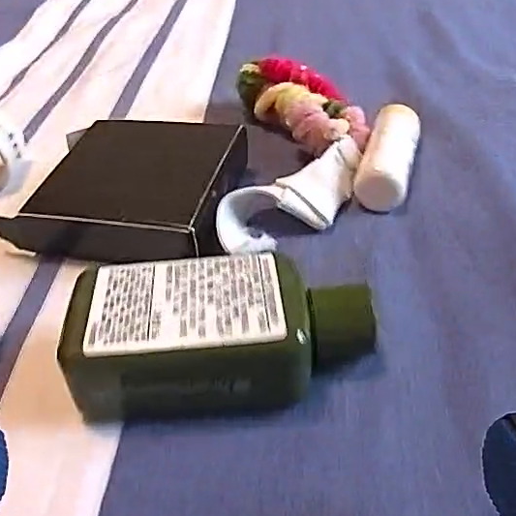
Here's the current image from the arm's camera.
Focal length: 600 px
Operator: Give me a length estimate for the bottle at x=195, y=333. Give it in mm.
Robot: 83
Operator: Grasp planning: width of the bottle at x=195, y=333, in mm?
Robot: 43
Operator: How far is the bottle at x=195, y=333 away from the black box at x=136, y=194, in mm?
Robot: 85
